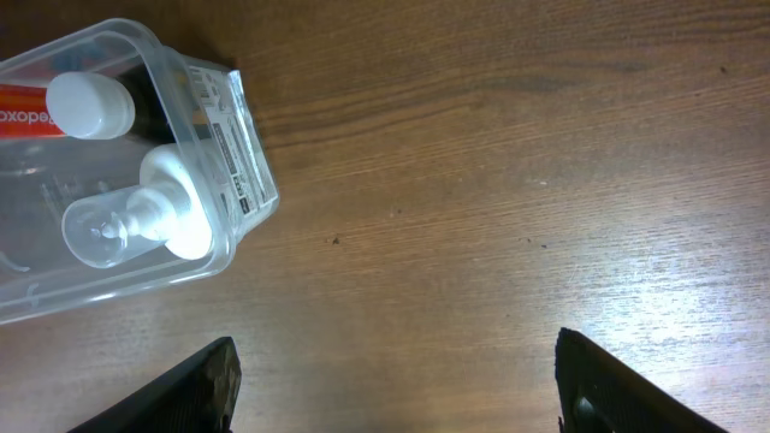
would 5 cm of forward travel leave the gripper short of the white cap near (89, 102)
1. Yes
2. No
1
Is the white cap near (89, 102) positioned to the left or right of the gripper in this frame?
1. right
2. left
2
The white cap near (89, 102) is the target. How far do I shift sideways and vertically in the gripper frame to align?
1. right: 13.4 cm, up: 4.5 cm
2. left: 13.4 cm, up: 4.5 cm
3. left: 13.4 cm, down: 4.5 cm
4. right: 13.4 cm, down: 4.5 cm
2
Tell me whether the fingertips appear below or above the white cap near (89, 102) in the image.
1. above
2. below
2
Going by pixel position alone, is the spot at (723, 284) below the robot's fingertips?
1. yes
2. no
2
